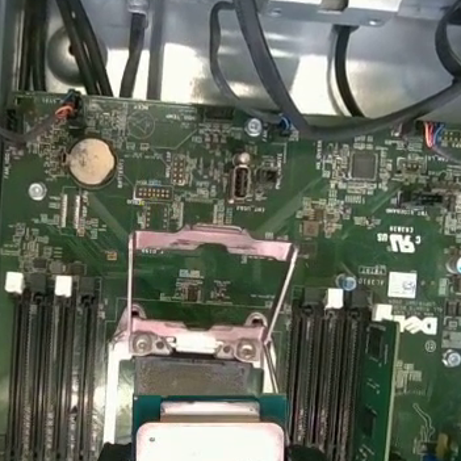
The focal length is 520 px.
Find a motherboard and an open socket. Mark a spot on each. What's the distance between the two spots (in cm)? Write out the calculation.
Motherboard: pixel (392, 206), depth ≈ 23.9 cm
Open socket: pixel (195, 372), depth ≈ 23.4 cm
Difference across the image ≈ 11.8 cm
Depth difference = 23.9 - 23.4 = 0.5 cm
Distance = √(difference across the image² + depth difference²) = √(11.8² + 0.5²) = 11.8 cm
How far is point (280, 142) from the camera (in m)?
0.24
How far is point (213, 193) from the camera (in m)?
0.24
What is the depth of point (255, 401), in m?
0.15
